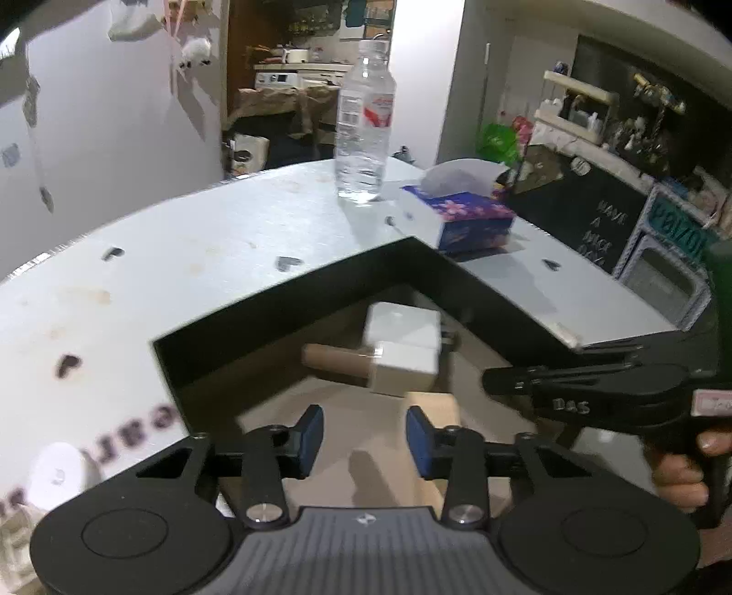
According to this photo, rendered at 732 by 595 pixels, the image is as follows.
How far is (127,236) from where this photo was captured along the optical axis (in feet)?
1.118

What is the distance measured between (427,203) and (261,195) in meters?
0.238

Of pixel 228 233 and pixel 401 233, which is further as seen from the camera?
pixel 401 233

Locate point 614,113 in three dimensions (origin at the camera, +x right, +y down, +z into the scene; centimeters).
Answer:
(103.4, -91.9, 90.5)

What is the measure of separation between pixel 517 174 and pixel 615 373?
5.170 feet

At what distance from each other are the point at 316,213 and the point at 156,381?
0.278 meters

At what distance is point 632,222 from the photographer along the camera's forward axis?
38.70 inches

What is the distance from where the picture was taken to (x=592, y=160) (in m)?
1.035

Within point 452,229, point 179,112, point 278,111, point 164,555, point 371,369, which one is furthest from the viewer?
point 278,111

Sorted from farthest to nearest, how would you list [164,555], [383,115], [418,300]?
[383,115], [418,300], [164,555]

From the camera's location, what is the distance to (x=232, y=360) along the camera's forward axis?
0.657 ft

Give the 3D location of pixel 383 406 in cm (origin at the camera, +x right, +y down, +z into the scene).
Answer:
(1.2, 4.7, 22.0)

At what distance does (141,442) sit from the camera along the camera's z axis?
0.178 meters

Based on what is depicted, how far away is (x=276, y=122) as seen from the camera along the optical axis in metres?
0.880

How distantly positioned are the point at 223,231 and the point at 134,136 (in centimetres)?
71.6

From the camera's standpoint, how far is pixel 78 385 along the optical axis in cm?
19.5

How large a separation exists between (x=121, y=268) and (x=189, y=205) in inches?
5.90

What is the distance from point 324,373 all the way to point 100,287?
26.0 cm

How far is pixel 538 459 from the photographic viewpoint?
0.078 meters

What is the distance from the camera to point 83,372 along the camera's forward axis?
204mm

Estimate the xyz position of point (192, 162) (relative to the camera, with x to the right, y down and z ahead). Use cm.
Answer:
(-53.1, -52.9, 85.8)

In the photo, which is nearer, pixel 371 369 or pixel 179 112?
pixel 371 369

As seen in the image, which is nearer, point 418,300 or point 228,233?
point 418,300
